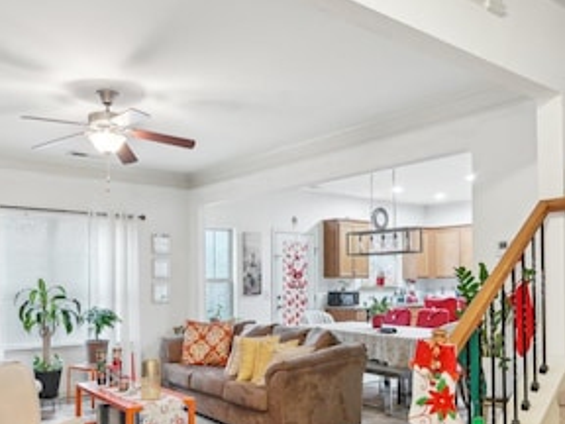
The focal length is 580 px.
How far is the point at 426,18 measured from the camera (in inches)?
98.2

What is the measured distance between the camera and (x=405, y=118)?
504 cm

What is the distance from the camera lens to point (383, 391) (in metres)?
6.44

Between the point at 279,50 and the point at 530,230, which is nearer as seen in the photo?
the point at 530,230

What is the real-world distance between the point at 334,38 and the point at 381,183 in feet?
18.9

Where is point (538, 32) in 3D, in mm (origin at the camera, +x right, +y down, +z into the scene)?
(1246, -871, 3076)

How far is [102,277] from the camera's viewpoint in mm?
6657

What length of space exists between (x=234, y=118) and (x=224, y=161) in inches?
72.5

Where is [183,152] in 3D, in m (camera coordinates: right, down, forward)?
(-1.09, -0.63, 6.31)

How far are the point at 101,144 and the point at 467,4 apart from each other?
2504 millimetres

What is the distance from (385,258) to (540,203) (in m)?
7.40

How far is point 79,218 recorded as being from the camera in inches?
263

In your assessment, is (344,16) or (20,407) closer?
(344,16)

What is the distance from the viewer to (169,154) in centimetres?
638

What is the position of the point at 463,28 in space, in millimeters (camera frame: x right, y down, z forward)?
(767, -778, 2659)

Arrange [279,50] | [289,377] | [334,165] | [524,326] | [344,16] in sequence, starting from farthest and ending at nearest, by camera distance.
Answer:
[334,165] > [289,377] > [279,50] > [524,326] > [344,16]

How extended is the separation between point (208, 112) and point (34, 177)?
259 cm

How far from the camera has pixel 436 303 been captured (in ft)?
24.0

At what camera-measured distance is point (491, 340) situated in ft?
8.89

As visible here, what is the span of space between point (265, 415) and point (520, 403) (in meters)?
2.11

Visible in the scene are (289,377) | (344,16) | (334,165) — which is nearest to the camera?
(344,16)

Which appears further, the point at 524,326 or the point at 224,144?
the point at 224,144

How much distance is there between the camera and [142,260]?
23.4 feet
